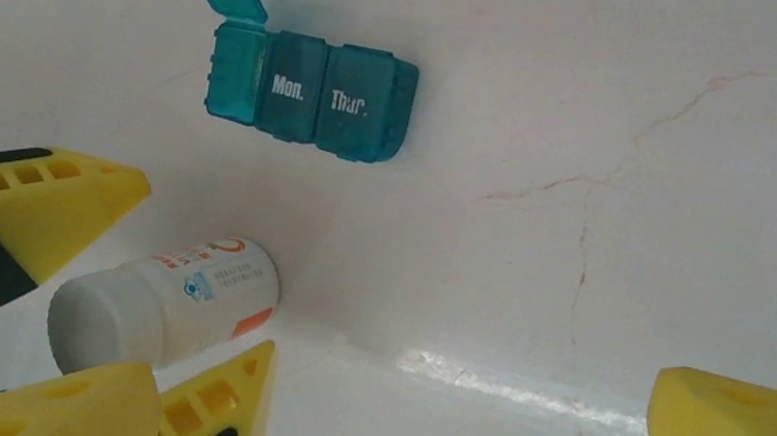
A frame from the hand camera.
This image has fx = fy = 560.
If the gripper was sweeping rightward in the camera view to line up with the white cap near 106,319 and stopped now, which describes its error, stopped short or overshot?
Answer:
overshot
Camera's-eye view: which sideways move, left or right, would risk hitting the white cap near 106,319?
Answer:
left
